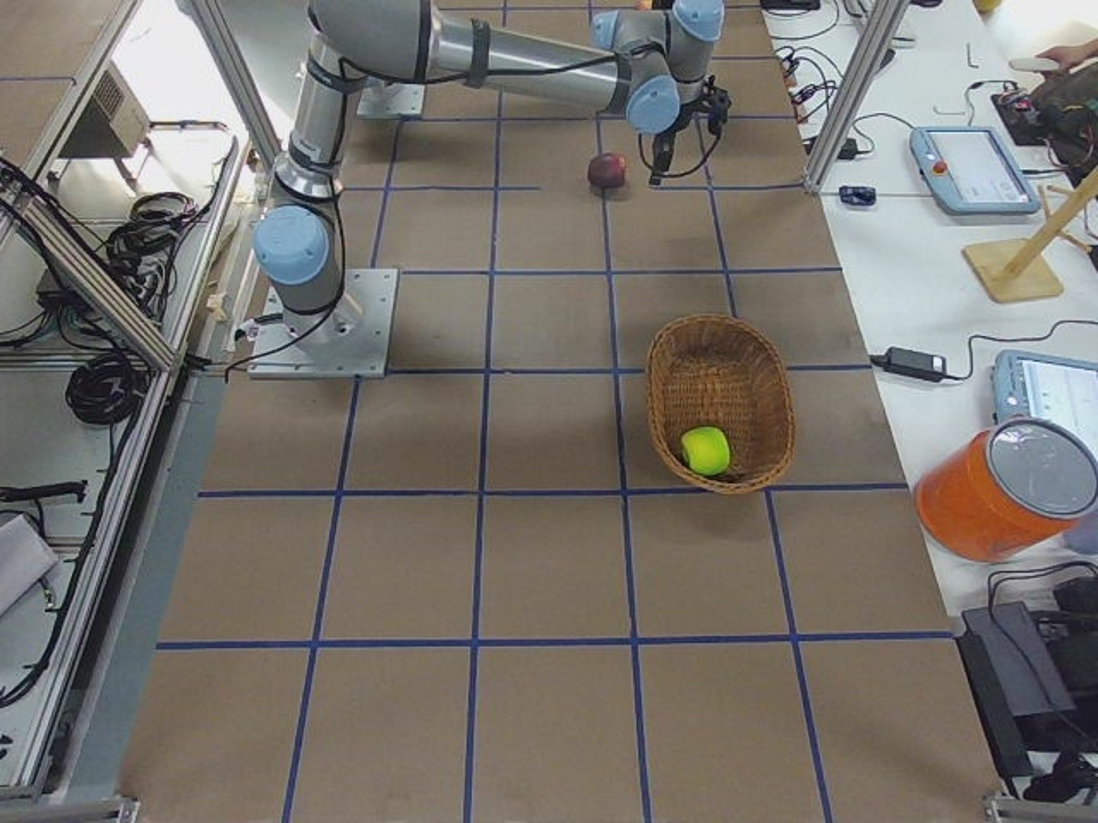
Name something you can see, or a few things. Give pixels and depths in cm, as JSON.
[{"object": "green apple", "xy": [705, 450], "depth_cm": 99.8}, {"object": "wicker basket", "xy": [719, 386], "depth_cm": 114.1}, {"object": "wooden stand", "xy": [1014, 270], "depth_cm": 136.8}, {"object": "small blue device", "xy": [850, 194], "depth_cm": 149.3}, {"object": "black power adapter", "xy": [920, 364], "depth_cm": 125.0}, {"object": "orange bucket", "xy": [997, 491], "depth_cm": 92.6}]
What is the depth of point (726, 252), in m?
1.323
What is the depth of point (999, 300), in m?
1.345
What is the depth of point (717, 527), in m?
1.030
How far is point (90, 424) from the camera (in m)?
1.864
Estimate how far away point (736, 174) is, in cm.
144.2
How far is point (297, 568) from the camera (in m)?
1.002
